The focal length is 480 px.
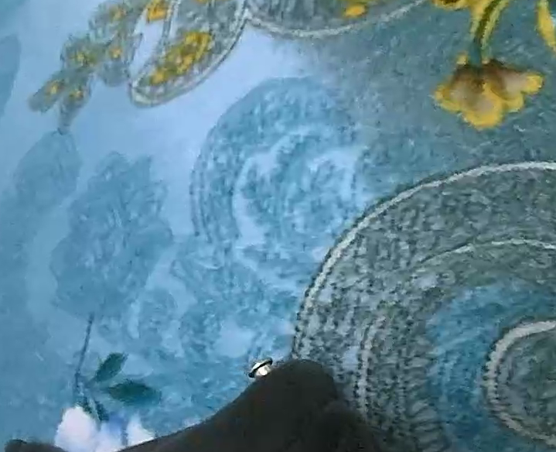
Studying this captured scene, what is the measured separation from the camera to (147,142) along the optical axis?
191 mm

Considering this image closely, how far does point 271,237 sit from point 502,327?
3.13 inches

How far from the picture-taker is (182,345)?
0.17 metres

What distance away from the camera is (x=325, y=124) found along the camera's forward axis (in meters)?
0.16

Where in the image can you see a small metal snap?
[260,368]

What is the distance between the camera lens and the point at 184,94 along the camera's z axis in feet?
0.61

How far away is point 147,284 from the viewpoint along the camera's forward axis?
180mm

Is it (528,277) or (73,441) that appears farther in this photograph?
(73,441)

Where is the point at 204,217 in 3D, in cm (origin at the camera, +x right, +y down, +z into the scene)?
(-2.7, -0.4, 17.3)

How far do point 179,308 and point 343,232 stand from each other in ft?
0.22

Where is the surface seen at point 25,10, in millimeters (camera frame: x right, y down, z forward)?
(-174, -158, 266)

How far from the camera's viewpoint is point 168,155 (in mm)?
185

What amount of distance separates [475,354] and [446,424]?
0.02 meters

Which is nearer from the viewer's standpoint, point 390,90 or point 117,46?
point 390,90

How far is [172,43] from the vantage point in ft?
0.64

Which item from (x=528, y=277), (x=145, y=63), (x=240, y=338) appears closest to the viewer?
(x=528, y=277)

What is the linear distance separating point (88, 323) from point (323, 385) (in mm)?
115

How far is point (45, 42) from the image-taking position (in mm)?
244
